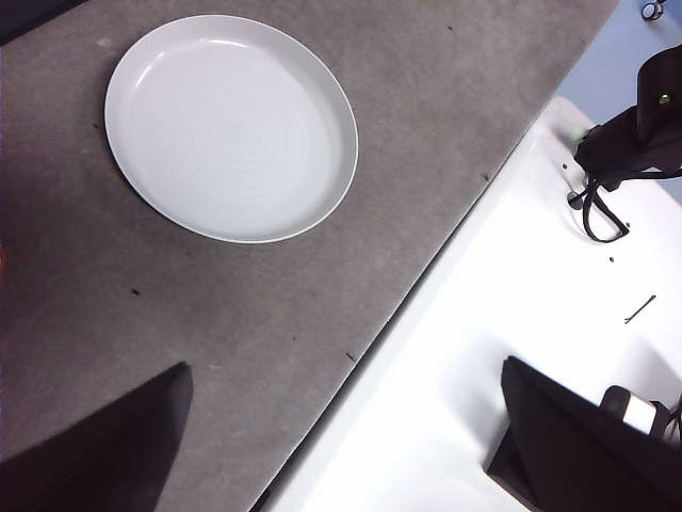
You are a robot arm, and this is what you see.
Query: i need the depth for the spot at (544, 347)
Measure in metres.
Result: Approx. 0.434 m.
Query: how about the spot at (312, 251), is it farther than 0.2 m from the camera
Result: Yes.
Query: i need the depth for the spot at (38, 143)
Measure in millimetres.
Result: Approx. 327 mm.
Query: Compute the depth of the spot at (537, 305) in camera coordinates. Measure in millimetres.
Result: Approx. 444 mm.
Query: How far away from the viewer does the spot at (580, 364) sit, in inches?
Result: Approx. 17.5 in.
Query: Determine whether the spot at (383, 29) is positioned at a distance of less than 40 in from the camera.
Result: Yes.
